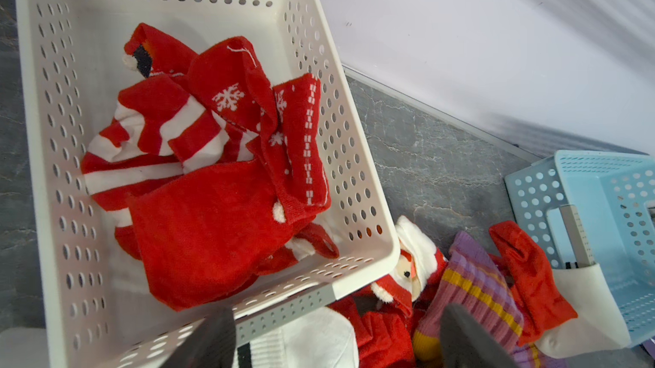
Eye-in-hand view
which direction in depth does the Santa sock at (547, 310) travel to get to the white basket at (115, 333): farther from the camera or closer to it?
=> Closer.
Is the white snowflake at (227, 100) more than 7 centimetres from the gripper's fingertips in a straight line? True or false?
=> True.
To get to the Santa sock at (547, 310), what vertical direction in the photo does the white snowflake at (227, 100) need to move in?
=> Down.
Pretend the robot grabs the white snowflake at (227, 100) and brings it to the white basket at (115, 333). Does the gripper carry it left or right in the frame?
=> Left.
